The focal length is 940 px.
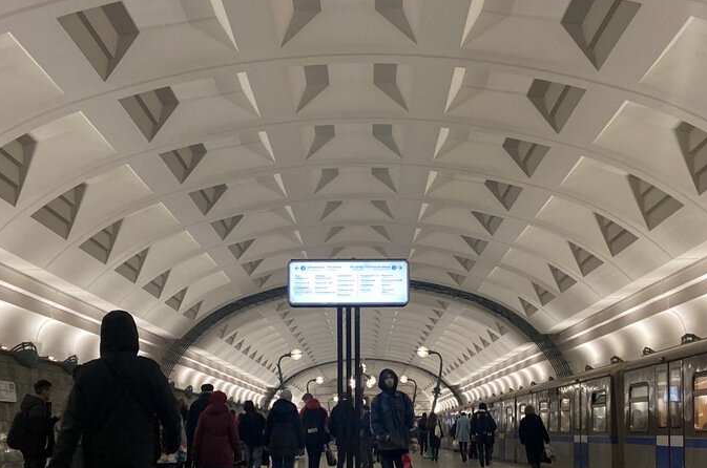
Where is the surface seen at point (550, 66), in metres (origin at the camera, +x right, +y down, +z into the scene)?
(2.81, -2.38, 13.80)

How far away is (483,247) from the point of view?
27.3m

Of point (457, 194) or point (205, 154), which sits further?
point (457, 194)

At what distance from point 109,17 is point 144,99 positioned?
101 inches

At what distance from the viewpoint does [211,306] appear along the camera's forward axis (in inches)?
1286

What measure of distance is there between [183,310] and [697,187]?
1811cm

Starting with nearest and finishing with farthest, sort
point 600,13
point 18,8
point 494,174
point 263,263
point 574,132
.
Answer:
point 18,8 → point 600,13 → point 574,132 → point 494,174 → point 263,263

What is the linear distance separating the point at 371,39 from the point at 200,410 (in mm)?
5953

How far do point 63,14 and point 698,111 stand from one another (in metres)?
8.76

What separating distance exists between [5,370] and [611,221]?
43.2ft

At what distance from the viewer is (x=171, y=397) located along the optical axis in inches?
228

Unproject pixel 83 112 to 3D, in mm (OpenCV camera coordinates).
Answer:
(-4076, -1828, 14211)

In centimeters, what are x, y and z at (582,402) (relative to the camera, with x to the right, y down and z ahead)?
(595, 440, 2469)

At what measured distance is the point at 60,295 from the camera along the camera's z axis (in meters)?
21.1

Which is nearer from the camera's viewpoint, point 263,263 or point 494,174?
point 494,174

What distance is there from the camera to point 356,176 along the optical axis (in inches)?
852

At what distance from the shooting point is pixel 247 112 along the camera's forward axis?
16271mm

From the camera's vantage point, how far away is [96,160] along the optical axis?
16.4 m

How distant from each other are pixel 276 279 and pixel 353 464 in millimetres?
21401

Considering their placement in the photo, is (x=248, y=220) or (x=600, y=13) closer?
(x=600, y=13)

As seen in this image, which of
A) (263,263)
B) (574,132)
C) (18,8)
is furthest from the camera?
(263,263)

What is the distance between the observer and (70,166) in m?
16.3

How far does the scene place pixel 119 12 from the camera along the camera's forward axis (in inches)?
528
